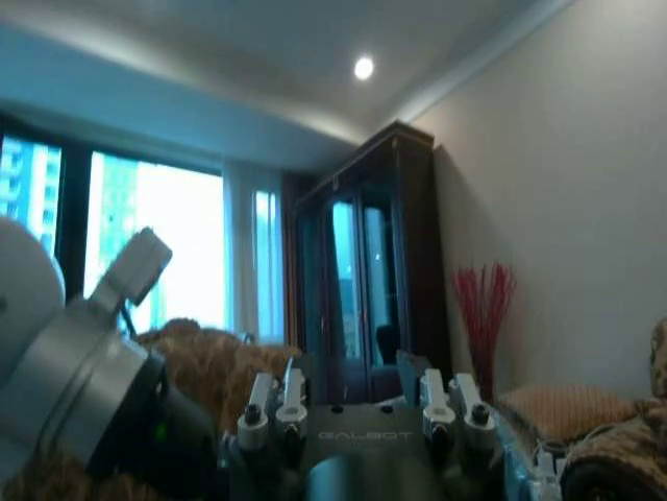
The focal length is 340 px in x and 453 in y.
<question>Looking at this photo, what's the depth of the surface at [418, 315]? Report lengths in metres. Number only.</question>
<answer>2.28</answer>
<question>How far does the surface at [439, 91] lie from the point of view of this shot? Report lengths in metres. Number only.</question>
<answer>2.65</answer>
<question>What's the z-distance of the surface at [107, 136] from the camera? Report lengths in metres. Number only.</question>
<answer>2.94</answer>
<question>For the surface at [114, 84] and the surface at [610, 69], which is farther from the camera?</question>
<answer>surface at [114, 84]</answer>
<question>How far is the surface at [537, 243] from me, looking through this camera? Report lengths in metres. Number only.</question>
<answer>1.99</answer>
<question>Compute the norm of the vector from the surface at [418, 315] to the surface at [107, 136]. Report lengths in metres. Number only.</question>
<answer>2.86</answer>
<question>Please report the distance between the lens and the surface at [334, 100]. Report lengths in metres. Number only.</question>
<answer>2.93</answer>
